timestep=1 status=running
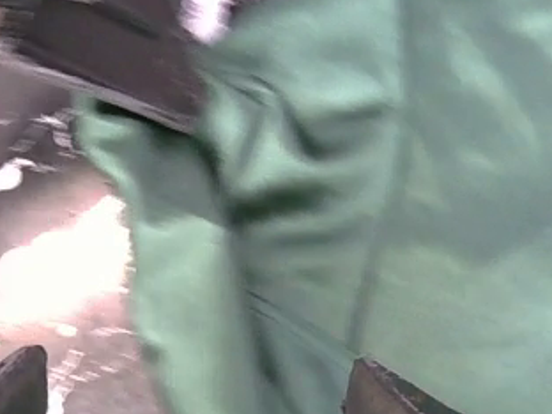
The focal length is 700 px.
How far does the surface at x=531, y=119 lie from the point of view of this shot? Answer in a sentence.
Along the camera's viewing axis, the surface at x=531, y=119 is 25 cm out.

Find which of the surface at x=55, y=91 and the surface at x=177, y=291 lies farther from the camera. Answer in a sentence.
Comparing how far the surface at x=55, y=91 and the surface at x=177, y=291 are from the camera, the farther is the surface at x=55, y=91.

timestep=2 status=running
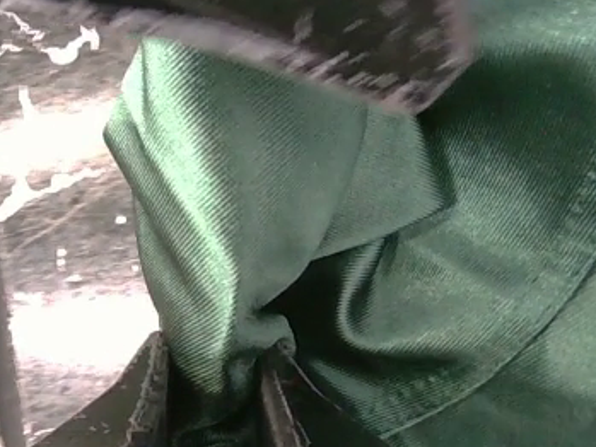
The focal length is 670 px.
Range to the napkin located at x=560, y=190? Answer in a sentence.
Seen from the camera, the napkin located at x=560, y=190 lies at a depth of 12 cm.

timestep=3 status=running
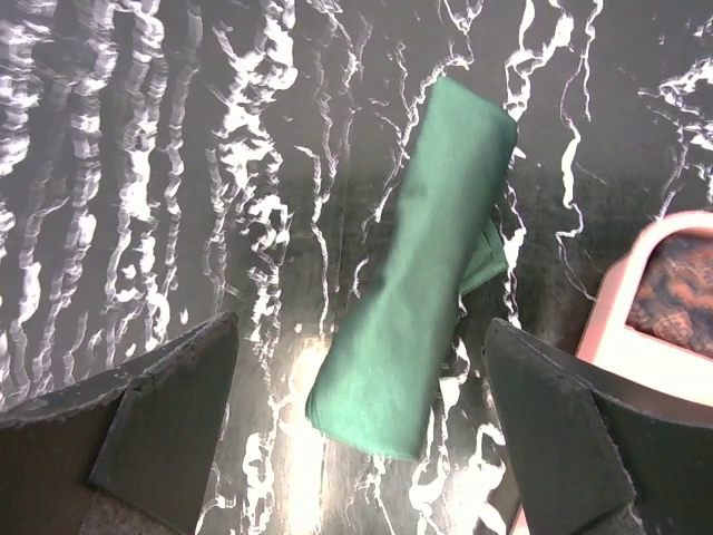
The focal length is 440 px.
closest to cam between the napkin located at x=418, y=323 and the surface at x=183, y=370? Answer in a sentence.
In this photo, of the napkin located at x=418, y=323 and the surface at x=183, y=370, the one closer to the camera is the surface at x=183, y=370.

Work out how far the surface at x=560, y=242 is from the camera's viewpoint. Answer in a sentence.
Measured from the camera, the surface at x=560, y=242 is 30 cm away.

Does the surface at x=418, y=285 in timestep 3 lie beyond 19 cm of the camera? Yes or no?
yes

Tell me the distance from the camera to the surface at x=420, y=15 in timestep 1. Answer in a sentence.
The depth of the surface at x=420, y=15 in timestep 1 is 26 cm.

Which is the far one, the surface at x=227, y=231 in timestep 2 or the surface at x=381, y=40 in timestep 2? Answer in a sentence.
As for the surface at x=227, y=231 in timestep 2 and the surface at x=381, y=40 in timestep 2, the farther away is the surface at x=227, y=231 in timestep 2.

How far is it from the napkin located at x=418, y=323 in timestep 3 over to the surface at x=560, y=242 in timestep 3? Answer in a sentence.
The estimated distance from the surface at x=560, y=242 in timestep 3 to the napkin located at x=418, y=323 in timestep 3 is 12 cm.

